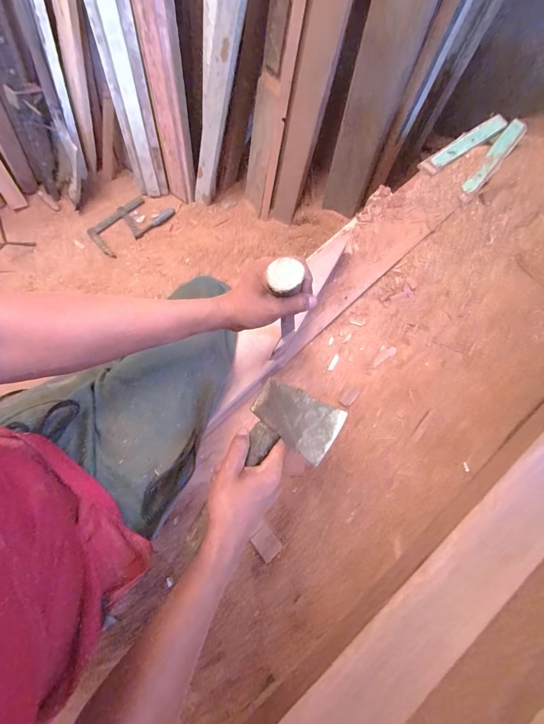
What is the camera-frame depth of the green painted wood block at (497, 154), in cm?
75.0
